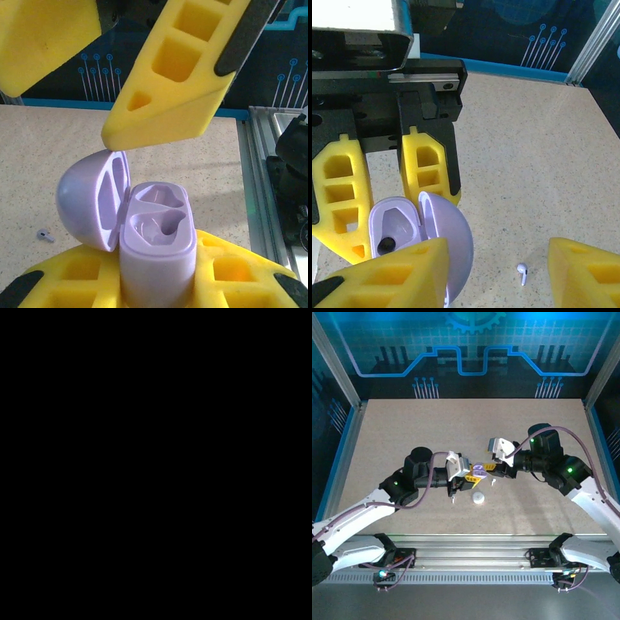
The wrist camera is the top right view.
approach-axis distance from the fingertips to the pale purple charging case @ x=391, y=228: 1.5 cm.
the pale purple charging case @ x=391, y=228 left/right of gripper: Left.
